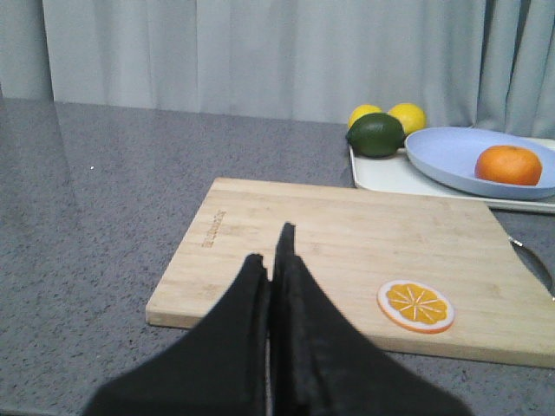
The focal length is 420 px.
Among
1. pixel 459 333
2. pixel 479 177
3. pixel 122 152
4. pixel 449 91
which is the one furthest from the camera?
pixel 449 91

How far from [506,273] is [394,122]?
31.1 centimetres

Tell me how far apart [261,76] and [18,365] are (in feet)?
2.048

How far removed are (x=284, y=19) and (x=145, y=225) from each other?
0.472m

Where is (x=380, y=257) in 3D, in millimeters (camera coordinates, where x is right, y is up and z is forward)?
(95, -64, 397)

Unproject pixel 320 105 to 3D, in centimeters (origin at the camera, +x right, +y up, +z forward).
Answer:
(8.1, 16.1, 81.8)

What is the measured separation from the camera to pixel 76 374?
0.939 feet

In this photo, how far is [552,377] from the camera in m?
0.304

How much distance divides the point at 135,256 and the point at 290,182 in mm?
239

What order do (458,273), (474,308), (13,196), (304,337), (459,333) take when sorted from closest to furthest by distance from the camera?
1. (304,337)
2. (459,333)
3. (474,308)
4. (458,273)
5. (13,196)

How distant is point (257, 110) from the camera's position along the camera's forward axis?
0.831m

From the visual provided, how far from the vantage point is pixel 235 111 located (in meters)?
0.835

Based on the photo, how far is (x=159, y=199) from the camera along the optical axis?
51.2cm

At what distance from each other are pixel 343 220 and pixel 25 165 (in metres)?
0.436

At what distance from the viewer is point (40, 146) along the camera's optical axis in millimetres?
647

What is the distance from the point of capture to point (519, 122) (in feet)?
2.598

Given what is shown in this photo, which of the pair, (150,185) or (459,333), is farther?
(150,185)

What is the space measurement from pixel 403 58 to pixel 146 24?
46.6cm

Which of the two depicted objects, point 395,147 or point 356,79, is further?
point 356,79

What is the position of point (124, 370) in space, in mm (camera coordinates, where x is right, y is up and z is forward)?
(-105, -124, 291)

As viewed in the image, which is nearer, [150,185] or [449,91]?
[150,185]

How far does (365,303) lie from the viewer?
34.0 cm

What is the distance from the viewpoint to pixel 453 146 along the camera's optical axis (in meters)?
0.715
